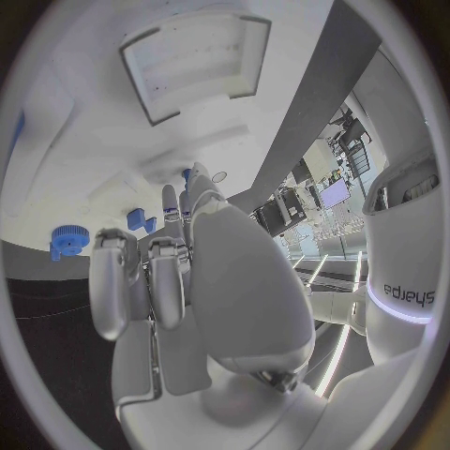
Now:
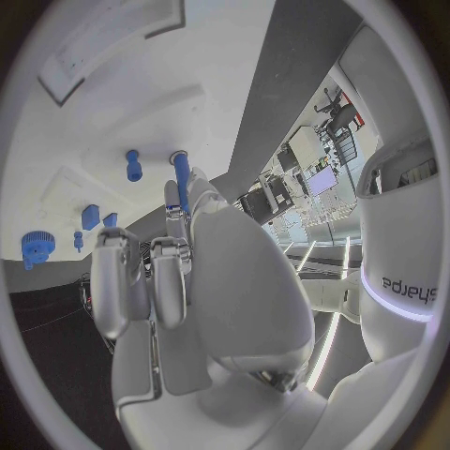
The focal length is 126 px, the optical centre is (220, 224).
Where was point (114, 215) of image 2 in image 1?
[154, 219]
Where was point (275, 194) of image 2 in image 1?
[288, 206]
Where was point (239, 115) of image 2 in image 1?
[268, 145]
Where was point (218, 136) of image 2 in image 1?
[251, 161]
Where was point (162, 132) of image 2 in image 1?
[212, 157]
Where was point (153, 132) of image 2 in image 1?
[206, 157]
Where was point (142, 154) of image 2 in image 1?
[193, 172]
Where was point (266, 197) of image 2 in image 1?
[279, 209]
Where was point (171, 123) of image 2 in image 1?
[220, 151]
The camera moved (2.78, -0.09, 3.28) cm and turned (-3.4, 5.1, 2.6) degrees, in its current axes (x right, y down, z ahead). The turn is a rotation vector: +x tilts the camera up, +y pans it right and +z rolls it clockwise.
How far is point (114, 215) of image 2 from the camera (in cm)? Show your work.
Same point in image 1: (154, 219)
Lens distortion: too large to triangulate
Depth ≈ 14.1 cm
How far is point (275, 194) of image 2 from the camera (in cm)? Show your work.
Same point in image 1: (288, 206)
Lens distortion: too large to triangulate
Depth ≈ 129.6 cm
